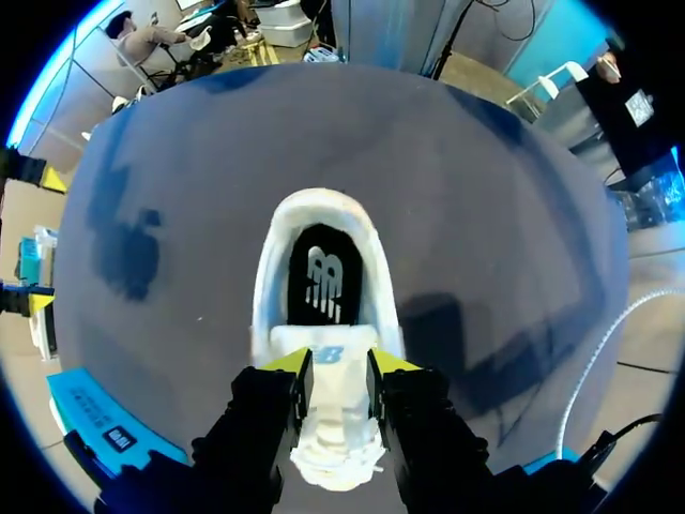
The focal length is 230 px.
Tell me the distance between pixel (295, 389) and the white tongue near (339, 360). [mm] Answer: About 44 millimetres apart.
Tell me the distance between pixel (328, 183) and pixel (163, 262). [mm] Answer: About 231 millimetres apart.
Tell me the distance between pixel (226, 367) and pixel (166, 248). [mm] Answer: About 167 millimetres apart.
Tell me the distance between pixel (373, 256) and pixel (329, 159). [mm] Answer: About 156 millimetres apart.
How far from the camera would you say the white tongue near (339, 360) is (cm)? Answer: The camera is 11.9 centimetres from the white tongue near (339, 360).
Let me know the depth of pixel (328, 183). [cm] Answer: About 23.2 centimetres.
